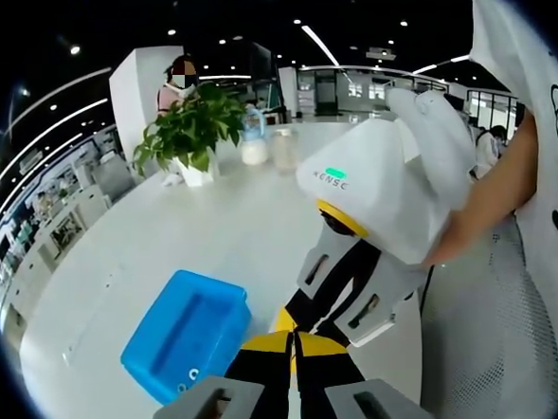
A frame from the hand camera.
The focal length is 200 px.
Q: Compute the depth of the potted plant at <194, 130> in camera coordinates. Use cm.
A: ~46.3 centimetres.
Q: Compute the depth of the blue container at <186, 334> in camera coordinates. Use cm.
A: ~22.0 centimetres.
Q: Compute the depth of the surface at <342, 98> in camera coordinates. Use cm.
A: ~484.2 centimetres.
